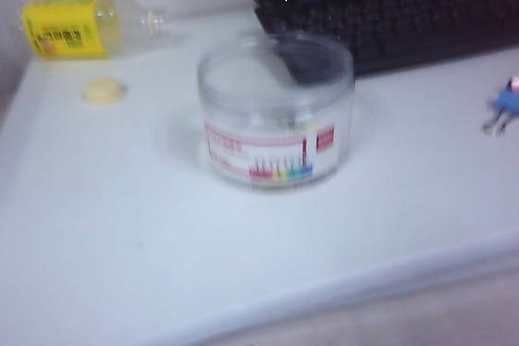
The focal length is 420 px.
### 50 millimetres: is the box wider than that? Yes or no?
yes

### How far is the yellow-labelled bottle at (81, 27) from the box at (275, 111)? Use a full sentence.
The box lies at a distance from the yellow-labelled bottle of about 307 millimetres.

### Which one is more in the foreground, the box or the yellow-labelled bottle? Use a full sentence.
Between the box and the yellow-labelled bottle, the one that comes first in depth is the box.

